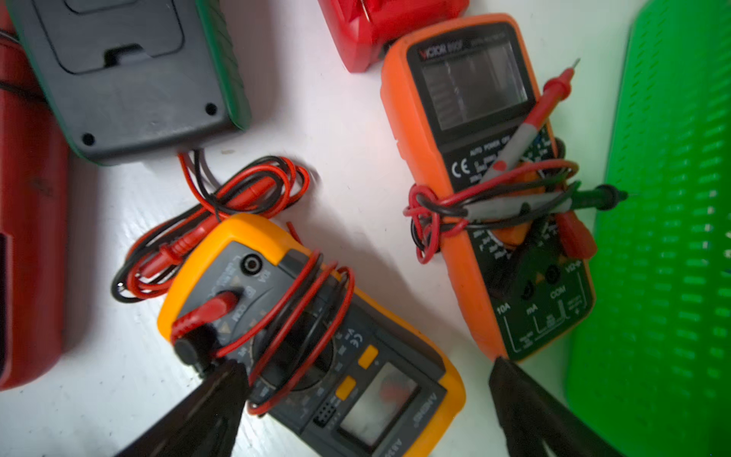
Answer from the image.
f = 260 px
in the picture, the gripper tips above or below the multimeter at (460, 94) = Below.
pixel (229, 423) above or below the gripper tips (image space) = Below.
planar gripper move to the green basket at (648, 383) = Right by 13.0 cm; down by 2.6 cm.
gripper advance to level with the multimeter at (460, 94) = 8.0 cm.
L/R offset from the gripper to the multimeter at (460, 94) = Right by 4.5 cm.
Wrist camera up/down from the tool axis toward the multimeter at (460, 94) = Up.
